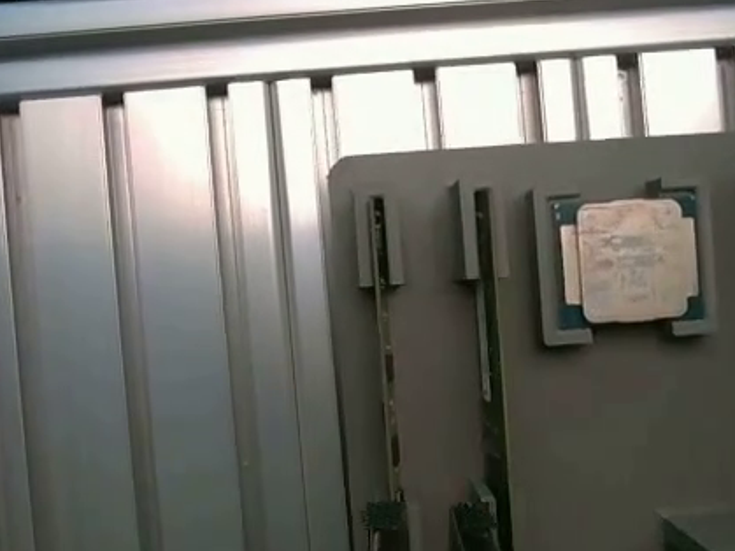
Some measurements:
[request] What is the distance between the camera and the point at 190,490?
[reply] 26.1 cm
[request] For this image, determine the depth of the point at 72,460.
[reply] 26.2 cm
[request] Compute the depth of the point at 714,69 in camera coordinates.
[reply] 26.9 cm
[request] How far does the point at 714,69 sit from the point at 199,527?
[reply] 26.7 cm
